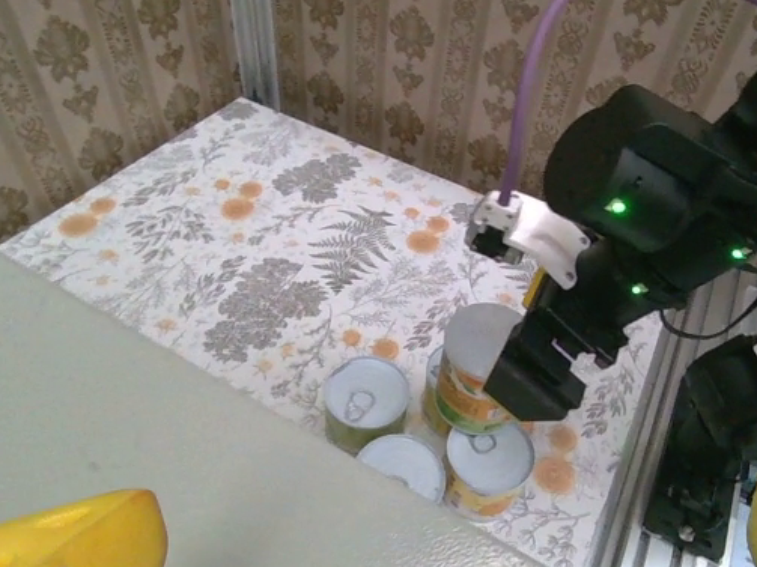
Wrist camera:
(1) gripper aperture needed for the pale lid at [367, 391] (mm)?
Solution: I'd say 70 mm.
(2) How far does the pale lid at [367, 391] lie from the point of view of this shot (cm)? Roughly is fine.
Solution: Looks like 52 cm.
